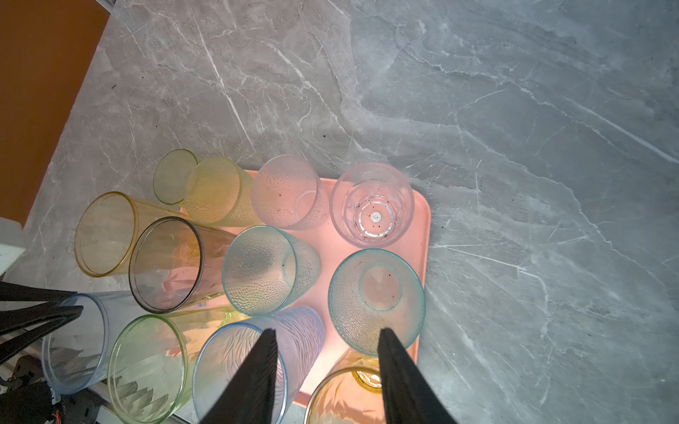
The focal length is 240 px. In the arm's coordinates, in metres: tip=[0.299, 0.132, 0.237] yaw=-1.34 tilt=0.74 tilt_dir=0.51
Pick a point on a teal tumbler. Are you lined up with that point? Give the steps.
Teal tumbler: at (374, 297)
Spot straight below the gripper: (365, 304)
Error right in the picture ≈ 0.007 m
Error up in the picture ≈ 0.005 m
Picture right, in the arm's axes = (cos(yaw), sin(yaw)) = (cos(-1.34), sin(-1.34)) = (0.229, -0.973)
Picture up, in the arm's axes = (-sin(yaw), cos(yaw)) = (0.973, 0.229)
Move = error right × picture right + error up × picture up = 0.007 × (0.229, -0.973) + 0.005 × (0.973, 0.229) = (0.006, -0.006) m
Target = tip + move = (0.299, 0.132) + (0.006, -0.006) = (0.305, 0.126) m
Distance to move = √(0.006² + (-0.006)²) = 0.008 m
Lined up (within 0.02 m)? 0.008 < 0.02, so yes
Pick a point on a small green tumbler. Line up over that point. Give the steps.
Small green tumbler: at (172, 177)
Spot straight below the gripper: (365, 304)
Error right in the picture ≈ -0.262 m
Error up in the picture ≈ 0.139 m
Picture right, in the arm's axes = (cos(yaw), sin(yaw)) = (cos(-1.34), sin(-1.34)) = (0.229, -0.973)
Picture up, in the arm's axes = (-sin(yaw), cos(yaw)) = (0.973, 0.229)
Move = error right × picture right + error up × picture up = -0.262 × (0.229, -0.973) + 0.139 × (0.973, 0.229) = (0.075, 0.287) m
Target = tip + move = (0.299, 0.132) + (0.075, 0.287) = (0.374, 0.419) m
Distance to move = √(0.075² + 0.287²) = 0.297 m
Lined up before the move (within 0.02 m)? 0.297 ≥ 0.02, so no
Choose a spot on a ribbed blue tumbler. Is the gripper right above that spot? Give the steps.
Ribbed blue tumbler: at (225, 353)
Spot straight below the gripper: (365, 304)
Error right in the picture ≈ -0.115 m
Error up in the picture ≈ -0.038 m
Picture right, in the arm's axes = (cos(yaw), sin(yaw)) = (cos(-1.34), sin(-1.34)) = (0.229, -0.973)
Picture up, in the arm's axes = (-sin(yaw), cos(yaw)) = (0.973, 0.229)
Move = error right × picture right + error up × picture up = -0.115 × (0.229, -0.973) + (-0.038) × (0.973, 0.229) = (-0.063, 0.103) m
Target = tip + move = (0.299, 0.132) + (-0.063, 0.103) = (0.236, 0.235) m
Distance to move = √((-0.063)² + 0.103²) = 0.121 m
Lined up (within 0.02 m)? 0.121 ≥ 0.02, so no
